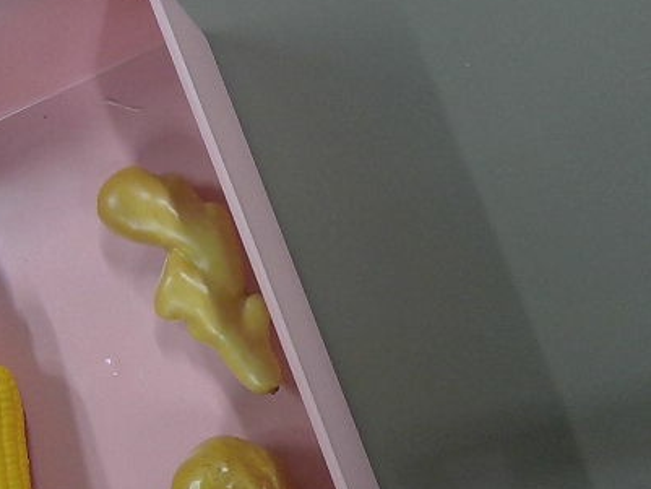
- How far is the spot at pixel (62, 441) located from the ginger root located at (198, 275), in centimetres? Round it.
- Close to 13cm.
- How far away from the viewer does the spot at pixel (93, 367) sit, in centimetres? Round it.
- About 41cm.
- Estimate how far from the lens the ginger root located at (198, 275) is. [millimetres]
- Estimated at 371mm.
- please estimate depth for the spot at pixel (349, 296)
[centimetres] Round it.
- I'd say 39cm.
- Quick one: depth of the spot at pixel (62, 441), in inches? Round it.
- 16in, roughly.
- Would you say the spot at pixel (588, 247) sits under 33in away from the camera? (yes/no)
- Yes.
